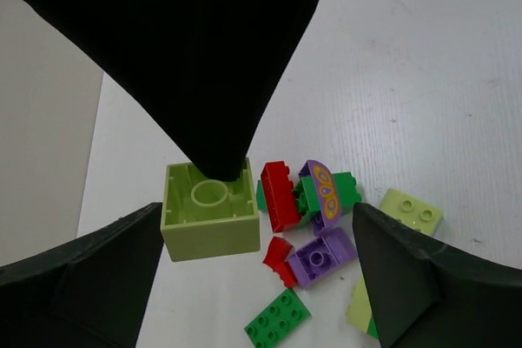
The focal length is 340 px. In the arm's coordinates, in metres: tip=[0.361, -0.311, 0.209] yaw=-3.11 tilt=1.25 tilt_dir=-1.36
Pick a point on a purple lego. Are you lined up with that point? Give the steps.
Purple lego: pixel (332, 250)
Where the gripper would land, going straight down: (256, 210)
Offset right in the image ≈ -0.024 m, ignoring height (the point only appears right of the landing spot because of the viewpoint)
Offset up in the image ≈ -0.003 m
Image right, in the arm's axes = (cos(yaw), sin(yaw)) = (cos(-3.11), sin(-3.11)) = (-1.000, -0.032)
Image up, in the arm's axes = (-sin(yaw), cos(yaw)) = (0.032, -1.000)
Move = offset right * image right + offset up * image up = -0.024 * (-1.000, -0.032) + (-0.003) * (0.032, -1.000) = (0.024, 0.004) m
New position = tip + move = (0.361, -0.311) + (0.024, 0.004) = (0.385, -0.307) m
Distance to move = sqrt(0.024^2 + 0.004^2) = 0.024 m
Lined up (within 0.02 m)? 0.024 >= 0.02, so no
